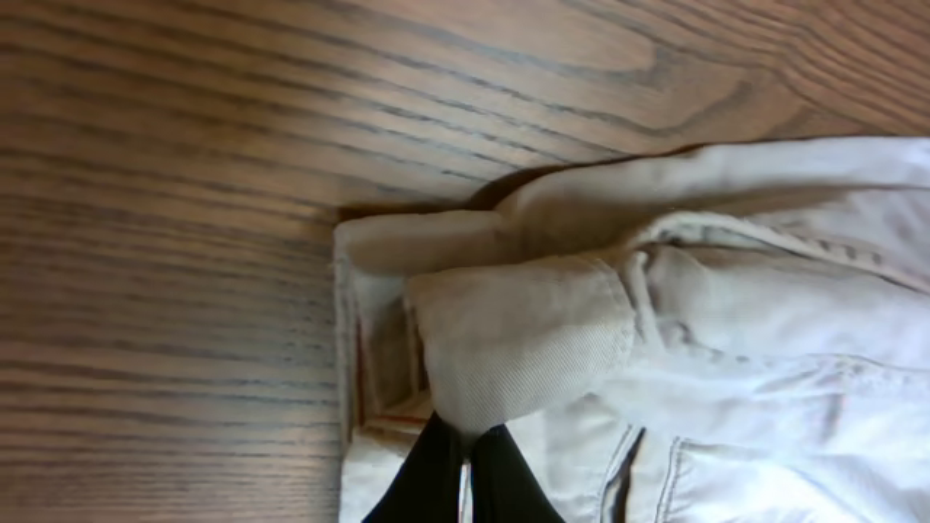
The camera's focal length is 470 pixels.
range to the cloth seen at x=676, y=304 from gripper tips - 0.079 meters
